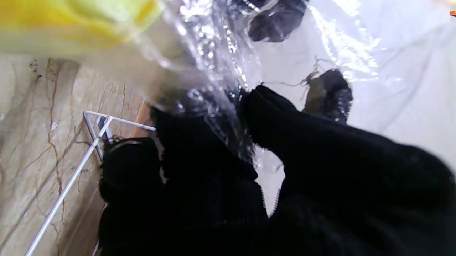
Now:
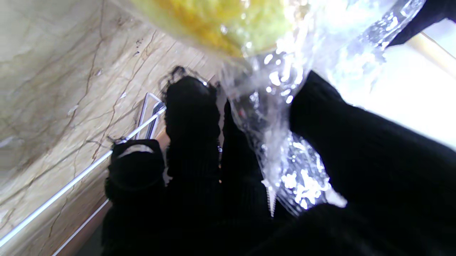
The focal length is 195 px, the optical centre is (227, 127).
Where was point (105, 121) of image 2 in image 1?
[49, 159]
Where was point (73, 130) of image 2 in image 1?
[13, 183]
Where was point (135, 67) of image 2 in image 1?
[48, 92]
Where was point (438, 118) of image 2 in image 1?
[379, 24]
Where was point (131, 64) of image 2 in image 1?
[40, 91]
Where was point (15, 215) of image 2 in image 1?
out of view
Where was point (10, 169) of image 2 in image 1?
out of view
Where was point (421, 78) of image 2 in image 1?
out of view
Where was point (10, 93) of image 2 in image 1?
out of view
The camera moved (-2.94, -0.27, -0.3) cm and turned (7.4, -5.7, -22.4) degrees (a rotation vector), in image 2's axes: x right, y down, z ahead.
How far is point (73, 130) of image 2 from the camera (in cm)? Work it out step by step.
Same point in image 1: (13, 183)
Lens distortion: too large to triangulate
Depth by eye ≈ 17.4 cm
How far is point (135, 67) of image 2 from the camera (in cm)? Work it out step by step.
Same point in image 1: (48, 92)
Lens distortion: small
Without the rotation = (48, 92) rotated by (-7.4, 5.7, 22.4) degrees = (104, 64)
Parallax in x = 104 - 135 = -31 px
Pixels from centre = 104 - 227 = -123 px
Depth = (focal length * move right - pixels from centre * move ahead) / parallax = (195 * (-2.94) - (-123) * (-0.3)) / (-31) = (-573.3 - 36.9) / (-31) = -610.2 / (-31) = 19.7 cm
